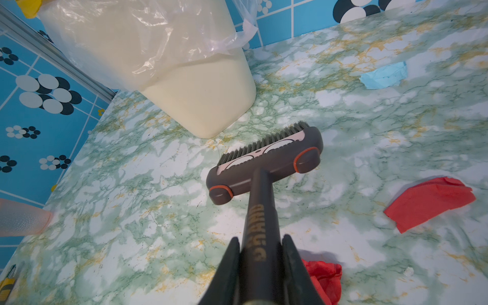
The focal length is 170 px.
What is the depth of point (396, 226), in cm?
21.1
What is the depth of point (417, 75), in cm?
29.4
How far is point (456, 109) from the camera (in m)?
0.248
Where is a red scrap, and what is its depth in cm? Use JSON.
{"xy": [327, 274], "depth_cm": 20.4}
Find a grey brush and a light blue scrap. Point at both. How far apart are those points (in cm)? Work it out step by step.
Grey brush: pixel (263, 161), depth ≈ 15.6 cm
Light blue scrap: pixel (382, 75), depth ≈ 29.7 cm
Gap in the image plane ≈ 24.7 cm
Depth gap = 29.7 - 15.6 = 14.1 cm
Total distance = √(gap in the image plane² + depth gap²) = √(24.7² + 14.1²) = 28.4 cm
